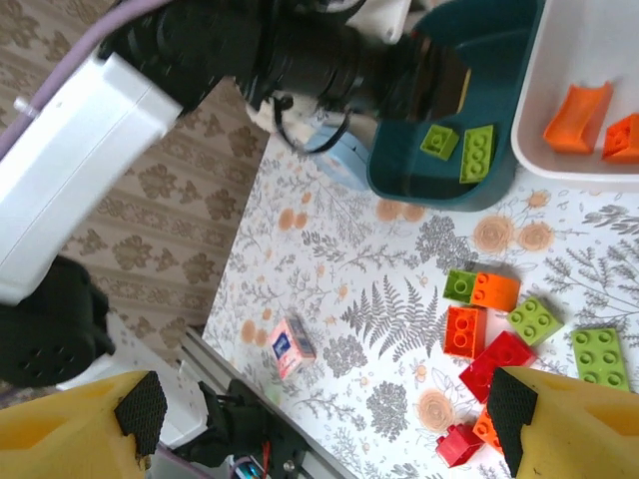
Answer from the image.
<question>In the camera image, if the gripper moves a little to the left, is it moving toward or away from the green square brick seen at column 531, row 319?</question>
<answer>away from</answer>
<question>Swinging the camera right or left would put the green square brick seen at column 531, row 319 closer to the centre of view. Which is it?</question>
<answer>right</answer>
